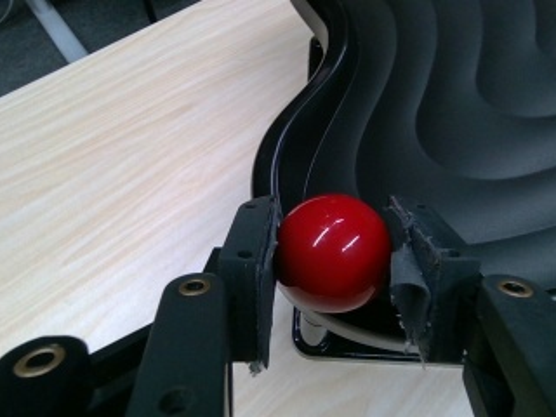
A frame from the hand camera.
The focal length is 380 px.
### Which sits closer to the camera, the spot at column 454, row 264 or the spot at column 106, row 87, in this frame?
the spot at column 454, row 264

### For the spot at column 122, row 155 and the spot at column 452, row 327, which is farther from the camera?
the spot at column 122, row 155

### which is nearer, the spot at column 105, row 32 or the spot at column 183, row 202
the spot at column 183, row 202

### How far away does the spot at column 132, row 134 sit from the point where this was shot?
30.2 centimeters

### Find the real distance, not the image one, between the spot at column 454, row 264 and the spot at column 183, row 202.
22.5 centimeters

